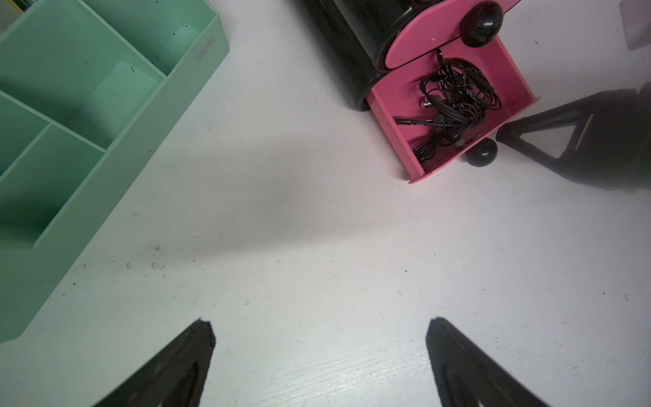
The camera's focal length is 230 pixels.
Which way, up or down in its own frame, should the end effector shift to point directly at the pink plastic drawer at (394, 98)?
up

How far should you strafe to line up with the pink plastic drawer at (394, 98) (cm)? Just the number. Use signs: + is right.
9

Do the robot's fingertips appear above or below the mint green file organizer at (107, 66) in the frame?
below

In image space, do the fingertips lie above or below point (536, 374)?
above

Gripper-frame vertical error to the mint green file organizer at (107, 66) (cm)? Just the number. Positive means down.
-10

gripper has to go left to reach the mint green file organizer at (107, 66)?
yes

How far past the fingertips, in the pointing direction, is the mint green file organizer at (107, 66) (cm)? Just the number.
18

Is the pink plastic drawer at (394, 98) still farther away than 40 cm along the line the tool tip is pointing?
no

